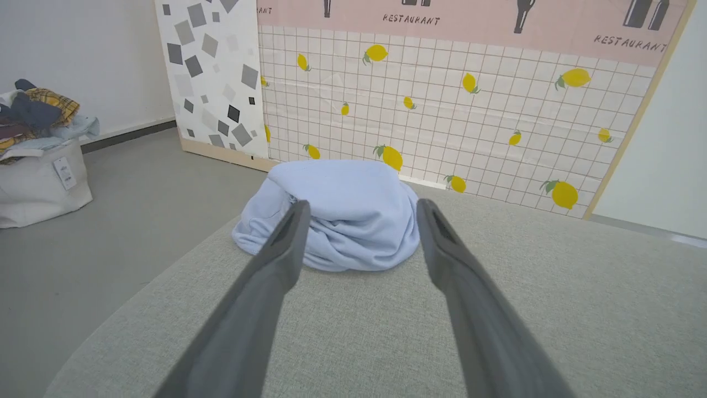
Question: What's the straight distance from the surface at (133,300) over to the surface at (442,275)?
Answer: about 34.0 centimeters

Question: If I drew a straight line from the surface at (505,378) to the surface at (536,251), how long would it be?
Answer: about 37.2 centimeters

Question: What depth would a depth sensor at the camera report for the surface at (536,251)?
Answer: about 35.1 centimeters

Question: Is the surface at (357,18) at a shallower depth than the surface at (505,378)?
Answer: no

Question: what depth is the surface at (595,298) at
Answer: about 28.4 centimeters

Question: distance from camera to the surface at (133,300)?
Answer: about 27.9 centimeters

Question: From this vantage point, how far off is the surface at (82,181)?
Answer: about 101.9 centimeters

